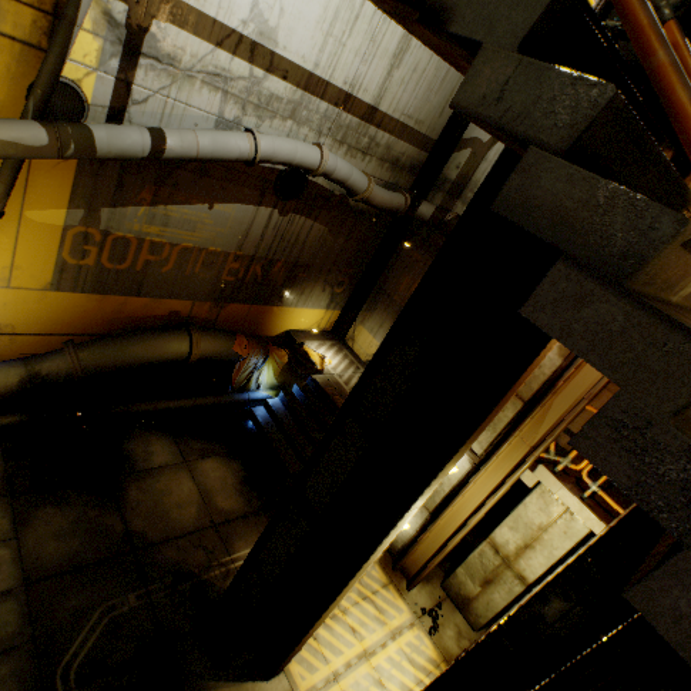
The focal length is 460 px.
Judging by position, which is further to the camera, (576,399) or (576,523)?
(576,523)

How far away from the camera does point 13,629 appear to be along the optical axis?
227 inches

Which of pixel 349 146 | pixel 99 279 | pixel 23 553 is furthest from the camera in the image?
pixel 349 146

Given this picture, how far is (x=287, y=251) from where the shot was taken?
11203mm

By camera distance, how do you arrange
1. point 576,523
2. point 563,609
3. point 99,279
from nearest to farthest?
point 563,609 < point 576,523 < point 99,279

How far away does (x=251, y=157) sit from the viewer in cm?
764

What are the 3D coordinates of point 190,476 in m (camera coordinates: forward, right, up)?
(8.97, -3.11, -2.57)

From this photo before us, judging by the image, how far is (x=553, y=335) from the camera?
5.08 feet

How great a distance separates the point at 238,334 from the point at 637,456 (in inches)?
399

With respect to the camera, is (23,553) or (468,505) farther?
(468,505)

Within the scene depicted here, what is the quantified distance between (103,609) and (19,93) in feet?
24.7

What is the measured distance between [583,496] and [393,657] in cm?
425

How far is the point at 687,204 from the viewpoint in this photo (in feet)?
8.29

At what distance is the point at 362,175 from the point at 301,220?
2.00 meters

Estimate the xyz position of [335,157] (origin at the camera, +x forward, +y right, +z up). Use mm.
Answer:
(8853, -231, 3740)

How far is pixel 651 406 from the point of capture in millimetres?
1376

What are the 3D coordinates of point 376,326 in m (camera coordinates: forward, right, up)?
(13.50, 0.86, 0.58)

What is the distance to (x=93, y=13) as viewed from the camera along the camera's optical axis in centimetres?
604

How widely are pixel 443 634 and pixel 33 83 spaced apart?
11.6 m

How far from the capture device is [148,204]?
8.32 m

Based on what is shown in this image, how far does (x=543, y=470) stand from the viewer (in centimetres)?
845

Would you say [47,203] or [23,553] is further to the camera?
[47,203]

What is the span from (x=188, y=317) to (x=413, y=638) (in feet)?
26.5
